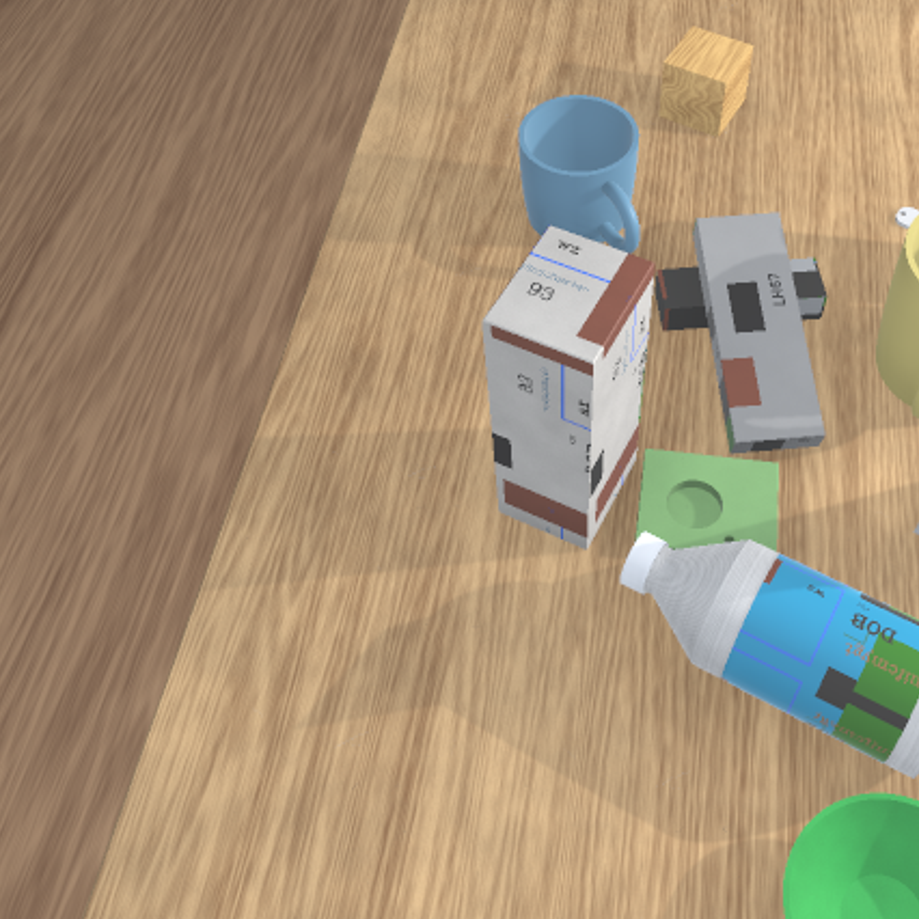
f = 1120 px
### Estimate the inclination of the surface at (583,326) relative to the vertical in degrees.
90°

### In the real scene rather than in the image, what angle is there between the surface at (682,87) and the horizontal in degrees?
90°

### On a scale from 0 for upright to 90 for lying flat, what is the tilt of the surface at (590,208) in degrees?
3°

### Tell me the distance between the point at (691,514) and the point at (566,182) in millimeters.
229mm

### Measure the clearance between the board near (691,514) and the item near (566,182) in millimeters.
141mm

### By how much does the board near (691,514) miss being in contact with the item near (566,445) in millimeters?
4mm

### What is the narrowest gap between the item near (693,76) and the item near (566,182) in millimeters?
79mm

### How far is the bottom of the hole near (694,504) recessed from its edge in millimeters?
8mm

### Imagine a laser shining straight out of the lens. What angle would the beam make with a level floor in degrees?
57°

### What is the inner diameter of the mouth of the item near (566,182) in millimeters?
72mm

